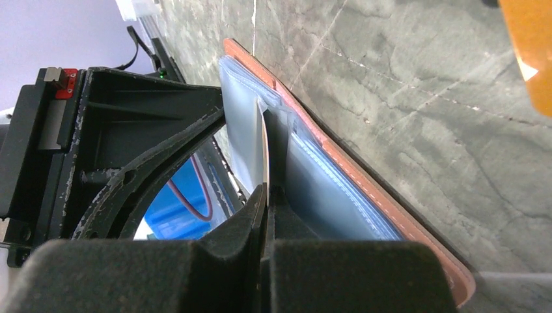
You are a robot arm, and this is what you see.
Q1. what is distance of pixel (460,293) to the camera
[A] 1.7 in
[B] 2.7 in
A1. [B] 2.7 in

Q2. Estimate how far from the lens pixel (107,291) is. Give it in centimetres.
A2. 3.0 cm

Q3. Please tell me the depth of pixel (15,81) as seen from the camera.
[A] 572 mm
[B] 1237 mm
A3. [A] 572 mm

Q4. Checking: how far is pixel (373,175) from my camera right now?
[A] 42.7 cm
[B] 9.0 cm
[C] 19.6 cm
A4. [B] 9.0 cm

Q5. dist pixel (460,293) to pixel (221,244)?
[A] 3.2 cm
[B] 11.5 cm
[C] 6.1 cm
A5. [C] 6.1 cm

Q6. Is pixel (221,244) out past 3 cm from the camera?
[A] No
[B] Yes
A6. [B] Yes

